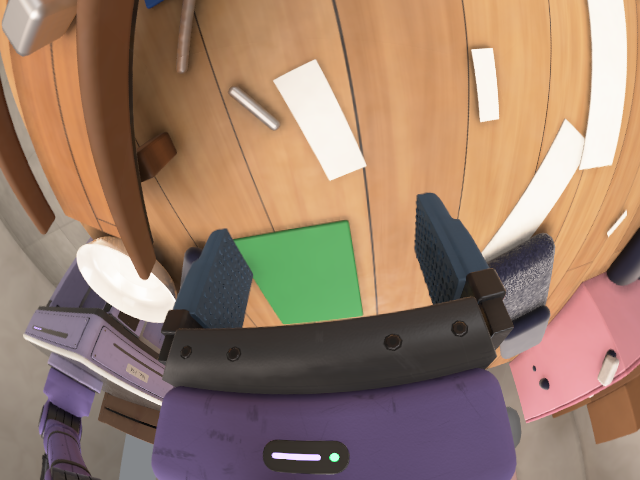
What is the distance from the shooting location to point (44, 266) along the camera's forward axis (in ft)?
5.361

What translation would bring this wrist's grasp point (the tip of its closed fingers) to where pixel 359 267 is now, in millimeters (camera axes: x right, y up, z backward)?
(64, -47, -295)

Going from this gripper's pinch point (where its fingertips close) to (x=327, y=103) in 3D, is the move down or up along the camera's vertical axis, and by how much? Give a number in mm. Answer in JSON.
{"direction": "up", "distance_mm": 145}

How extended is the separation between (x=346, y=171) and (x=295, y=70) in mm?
134

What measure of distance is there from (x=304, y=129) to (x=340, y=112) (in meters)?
0.044

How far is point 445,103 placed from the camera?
0.791ft

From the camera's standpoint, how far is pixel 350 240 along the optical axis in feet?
1.227

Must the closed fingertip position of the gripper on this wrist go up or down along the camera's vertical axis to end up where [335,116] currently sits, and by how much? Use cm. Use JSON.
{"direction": "up", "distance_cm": 13.4}

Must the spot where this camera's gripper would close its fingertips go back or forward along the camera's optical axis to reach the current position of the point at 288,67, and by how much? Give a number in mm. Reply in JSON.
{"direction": "forward", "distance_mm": 90}

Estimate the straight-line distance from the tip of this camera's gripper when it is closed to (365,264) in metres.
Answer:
0.302

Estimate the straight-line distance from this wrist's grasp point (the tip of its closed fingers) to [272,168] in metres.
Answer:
0.202

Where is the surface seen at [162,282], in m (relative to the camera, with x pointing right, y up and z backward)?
(-0.262, -0.071, -0.366)

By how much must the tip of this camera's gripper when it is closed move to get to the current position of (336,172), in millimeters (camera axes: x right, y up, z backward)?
(18, 82, -173)

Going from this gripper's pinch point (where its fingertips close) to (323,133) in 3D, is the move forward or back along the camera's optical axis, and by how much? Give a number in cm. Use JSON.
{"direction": "forward", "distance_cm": 13.9}

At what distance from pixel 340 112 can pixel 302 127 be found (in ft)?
0.148

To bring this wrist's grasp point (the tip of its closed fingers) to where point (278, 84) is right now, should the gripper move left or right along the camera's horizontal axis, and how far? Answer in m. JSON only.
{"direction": "left", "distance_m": 0.046}

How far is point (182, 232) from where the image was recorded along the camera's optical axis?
37.1 cm

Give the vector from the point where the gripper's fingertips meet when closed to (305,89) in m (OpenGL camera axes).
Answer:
(-0.018, 0.157, -0.104)

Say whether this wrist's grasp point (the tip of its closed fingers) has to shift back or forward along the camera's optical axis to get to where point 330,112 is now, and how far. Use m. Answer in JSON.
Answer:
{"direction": "forward", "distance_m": 0.122}

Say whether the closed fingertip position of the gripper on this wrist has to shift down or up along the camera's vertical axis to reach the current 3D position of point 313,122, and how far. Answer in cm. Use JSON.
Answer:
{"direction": "up", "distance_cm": 12.9}
